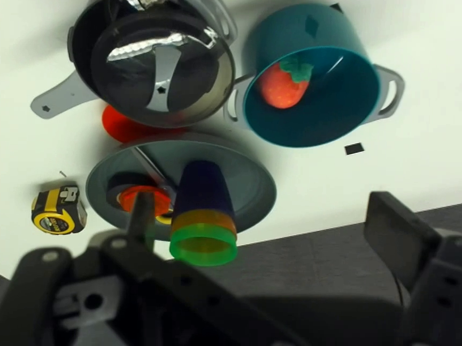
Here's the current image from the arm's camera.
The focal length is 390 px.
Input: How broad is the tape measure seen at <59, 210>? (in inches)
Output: 2.9 inches
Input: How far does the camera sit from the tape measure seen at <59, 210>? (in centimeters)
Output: 54.5 centimeters
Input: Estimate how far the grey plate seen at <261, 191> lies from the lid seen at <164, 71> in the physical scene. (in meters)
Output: 0.276 meters
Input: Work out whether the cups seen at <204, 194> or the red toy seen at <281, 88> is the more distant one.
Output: the cups
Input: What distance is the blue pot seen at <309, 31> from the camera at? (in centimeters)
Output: 31.2 centimeters
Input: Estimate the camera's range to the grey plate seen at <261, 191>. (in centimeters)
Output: 52.1 centimeters
